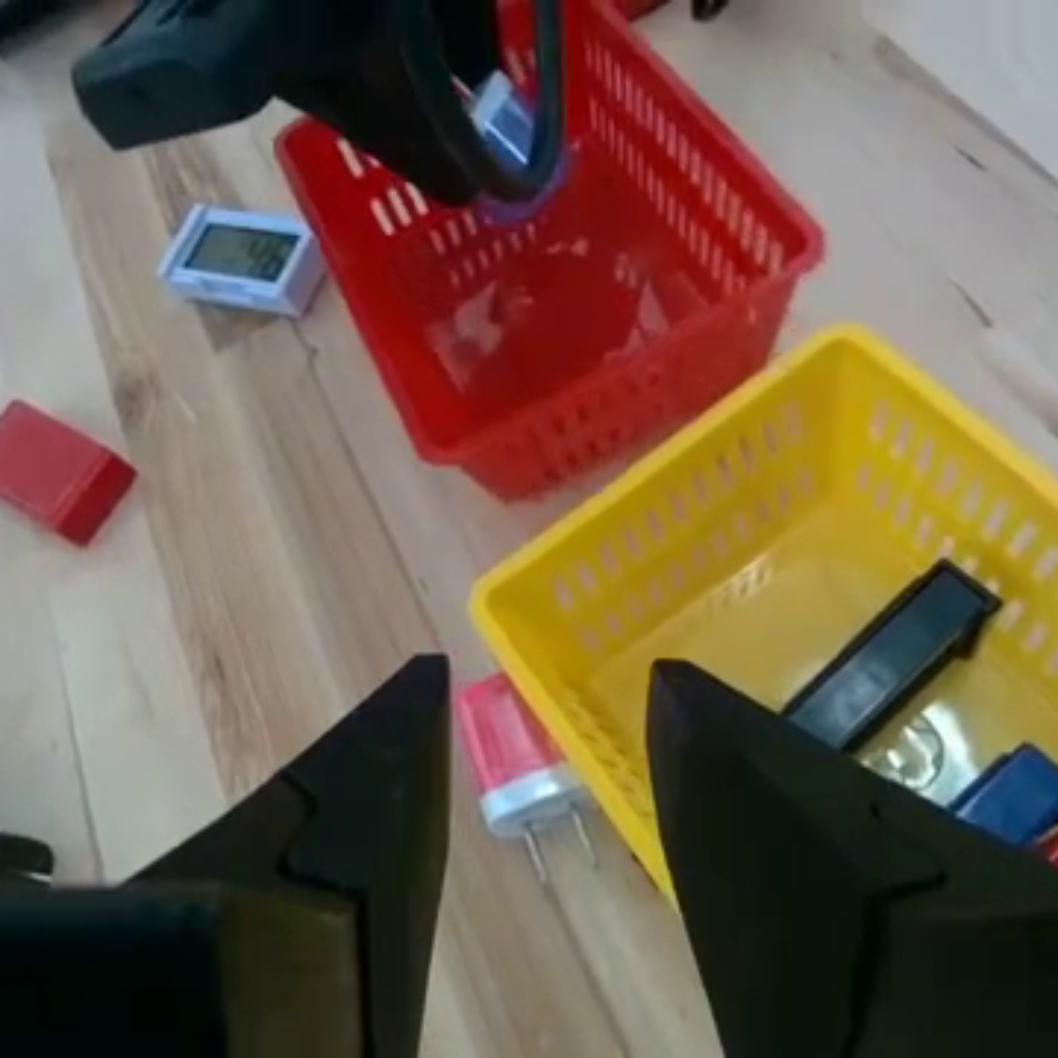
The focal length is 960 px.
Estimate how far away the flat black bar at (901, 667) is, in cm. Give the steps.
Actual size ~ 1.7 cm
Opposite edges: (865, 630), (922, 689)
Apparent size = sqrt((922 - 865)**2 + (689 - 630)**2) = 82 px
Distance = focal length * actual size / apparent size = 960 * 1.7 / 82 = 19.9 cm
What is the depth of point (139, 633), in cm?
31.9
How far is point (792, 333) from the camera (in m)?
0.293
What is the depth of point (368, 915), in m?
0.061
